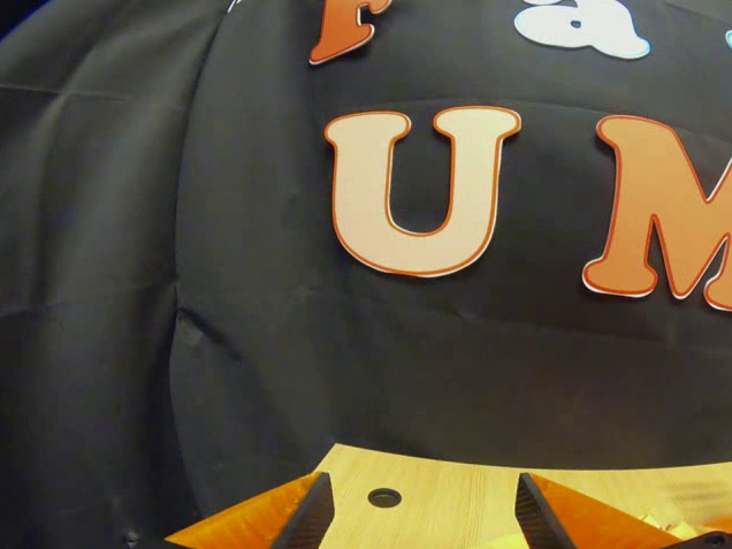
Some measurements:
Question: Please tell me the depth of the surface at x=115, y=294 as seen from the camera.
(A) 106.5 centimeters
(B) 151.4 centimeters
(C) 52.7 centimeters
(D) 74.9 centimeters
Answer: (C)

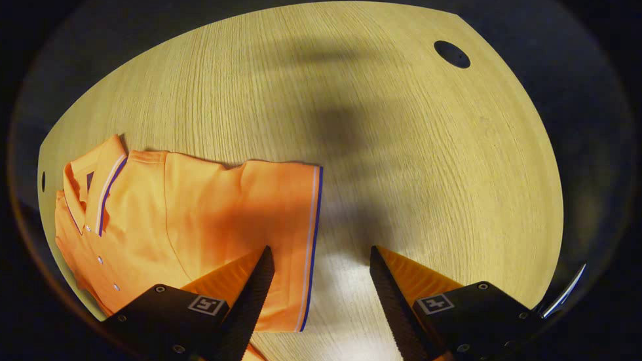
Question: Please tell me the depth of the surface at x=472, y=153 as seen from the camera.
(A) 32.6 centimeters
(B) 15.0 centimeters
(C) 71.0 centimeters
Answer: (B)

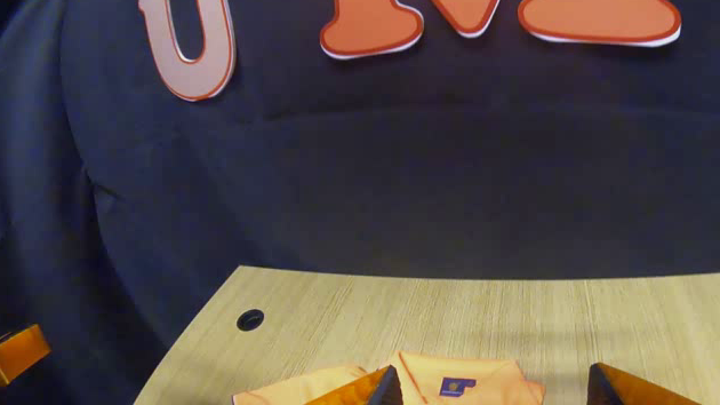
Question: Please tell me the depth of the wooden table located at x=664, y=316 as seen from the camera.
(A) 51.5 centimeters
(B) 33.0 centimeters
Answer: (B)

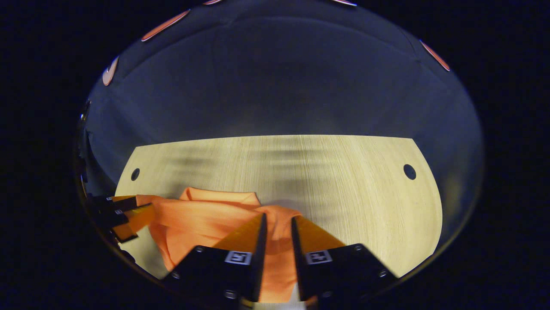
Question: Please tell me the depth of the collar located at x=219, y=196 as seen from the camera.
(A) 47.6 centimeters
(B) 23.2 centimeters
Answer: (B)

